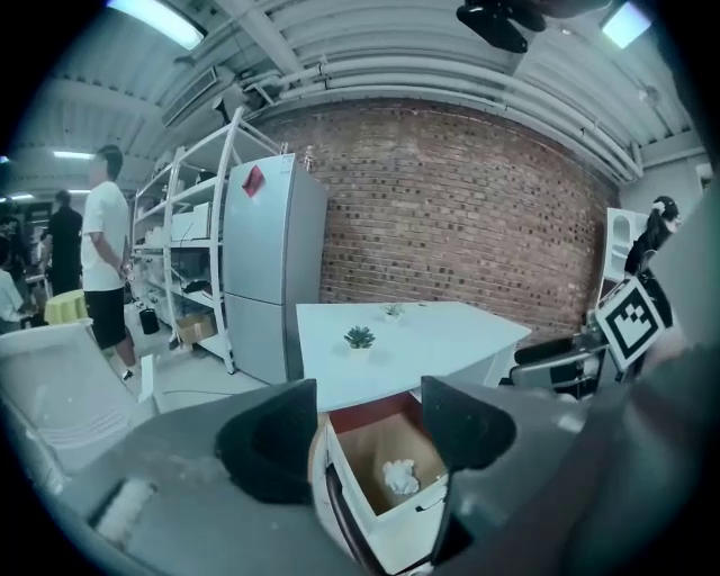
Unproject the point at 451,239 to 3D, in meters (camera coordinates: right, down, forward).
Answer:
(0.688, -0.381, 1.193)

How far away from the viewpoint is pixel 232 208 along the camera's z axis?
0.844 m

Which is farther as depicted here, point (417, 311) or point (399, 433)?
point (417, 311)

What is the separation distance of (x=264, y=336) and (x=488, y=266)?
170.5 centimetres

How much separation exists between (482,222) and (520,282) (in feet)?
2.017

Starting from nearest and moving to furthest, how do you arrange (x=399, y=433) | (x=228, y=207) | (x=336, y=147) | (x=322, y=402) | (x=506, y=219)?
(x=322, y=402), (x=399, y=433), (x=228, y=207), (x=506, y=219), (x=336, y=147)

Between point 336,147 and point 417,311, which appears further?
point 336,147

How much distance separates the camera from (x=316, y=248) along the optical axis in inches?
48.67

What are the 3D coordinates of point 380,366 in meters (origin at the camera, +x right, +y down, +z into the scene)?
(0.048, 0.201, 0.414)

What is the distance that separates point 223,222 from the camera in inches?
35.65

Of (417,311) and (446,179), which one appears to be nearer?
(417,311)

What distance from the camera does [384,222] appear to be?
1272mm

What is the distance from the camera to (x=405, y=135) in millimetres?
1088

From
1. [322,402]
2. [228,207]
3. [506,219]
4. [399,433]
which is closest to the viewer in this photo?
[322,402]

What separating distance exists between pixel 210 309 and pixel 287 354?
3.107 ft

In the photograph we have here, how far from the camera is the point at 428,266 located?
127.1 cm

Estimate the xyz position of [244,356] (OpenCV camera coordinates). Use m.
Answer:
(-0.856, 0.494, 1.046)

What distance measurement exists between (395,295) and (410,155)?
1.144 m

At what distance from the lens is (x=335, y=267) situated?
141.8cm

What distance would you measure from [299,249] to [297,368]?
85.2cm

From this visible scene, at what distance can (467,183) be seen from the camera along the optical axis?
107.7 centimetres

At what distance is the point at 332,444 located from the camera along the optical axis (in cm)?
31.2

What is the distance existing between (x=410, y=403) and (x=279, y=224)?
0.988m
